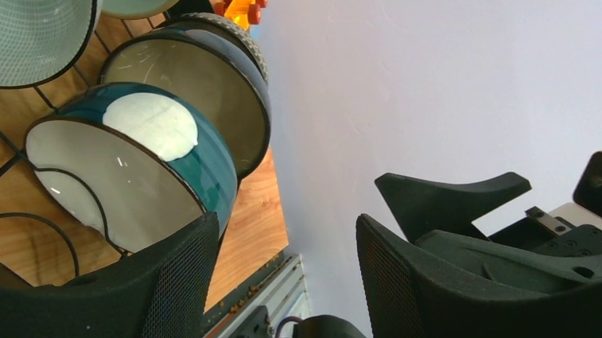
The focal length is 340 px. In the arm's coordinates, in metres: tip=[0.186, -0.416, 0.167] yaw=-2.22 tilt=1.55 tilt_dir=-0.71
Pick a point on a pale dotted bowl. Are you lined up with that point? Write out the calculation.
Pale dotted bowl: pixel (20, 25)
Spot straight below the gripper: (25, 264)
Gap right in the picture ≈ -0.085 m
Gap up in the picture ≈ 0.084 m
Picture right, in the arm's axes = (cos(yaw), sin(yaw)) = (cos(-2.22), sin(-2.22)) = (-0.605, -0.797)
Picture up, in the arm's axes = (-sin(yaw), cos(yaw)) = (0.797, -0.605)
Move = gap right * picture right + gap up * picture up = -0.085 * (-0.605, -0.797) + 0.084 * (0.797, -0.605) = (0.118, 0.017) m
Goal = tip + move = (0.186, -0.416) + (0.118, 0.017) = (0.304, -0.399) m
Length of the move = sqrt(0.118^2 + 0.017^2) = 0.119 m
Lined up (within 0.02 m)? 0.119 >= 0.02, so no
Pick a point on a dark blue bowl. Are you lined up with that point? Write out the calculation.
Dark blue bowl: pixel (153, 191)
Spot straight below the gripper: (25, 264)
Gap right in the picture ≈ 0.016 m
Gap up in the picture ≈ 0.047 m
Picture right, in the arm's axes = (cos(yaw), sin(yaw)) = (cos(-2.22), sin(-2.22)) = (-0.605, -0.797)
Picture up, in the arm's axes = (-sin(yaw), cos(yaw)) = (0.797, -0.605)
Move = gap right * picture right + gap up * picture up = 0.016 * (-0.605, -0.797) + 0.047 * (0.797, -0.605) = (0.028, -0.041) m
Goal = tip + move = (0.186, -0.416) + (0.028, -0.041) = (0.214, -0.457) m
Length of the move = sqrt(0.028^2 + (-0.041)^2) = 0.050 m
Lined up (within 0.02 m)? 0.050 >= 0.02, so no
